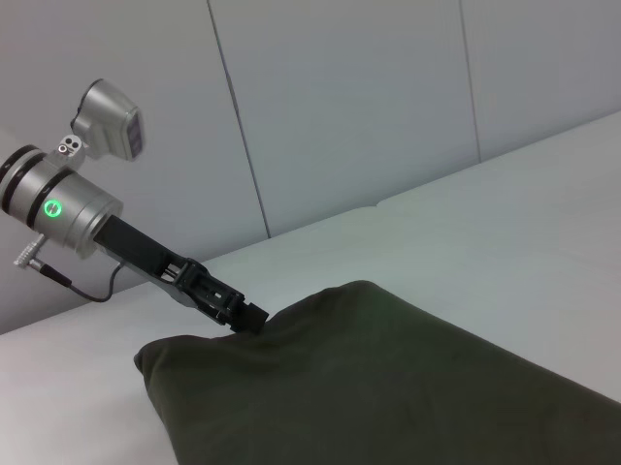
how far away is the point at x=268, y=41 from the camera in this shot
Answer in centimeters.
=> Approximately 78.9 centimeters
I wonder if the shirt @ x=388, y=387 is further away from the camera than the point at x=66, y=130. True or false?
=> False
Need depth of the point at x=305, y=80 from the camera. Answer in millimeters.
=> Approximately 823 millimeters
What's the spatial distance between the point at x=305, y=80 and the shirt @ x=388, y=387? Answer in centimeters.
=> Approximately 52.5 centimeters
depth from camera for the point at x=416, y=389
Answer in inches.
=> Approximately 16.0 inches
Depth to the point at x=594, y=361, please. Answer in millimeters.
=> Approximately 396 millimeters
